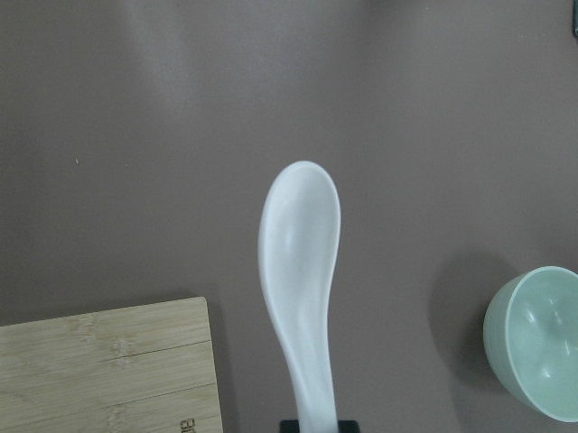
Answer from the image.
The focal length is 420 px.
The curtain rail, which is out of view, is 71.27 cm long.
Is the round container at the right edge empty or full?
Empty
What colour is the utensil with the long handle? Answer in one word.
White
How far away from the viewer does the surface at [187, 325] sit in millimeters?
About 318 mm
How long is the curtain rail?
The curtain rail is 71.27 cm long.
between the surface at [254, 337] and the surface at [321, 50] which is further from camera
The surface at [321, 50]
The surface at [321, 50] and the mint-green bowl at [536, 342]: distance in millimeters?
About 369 mm
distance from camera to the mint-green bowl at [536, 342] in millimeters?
About 421 mm
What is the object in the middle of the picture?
It is a spoon.
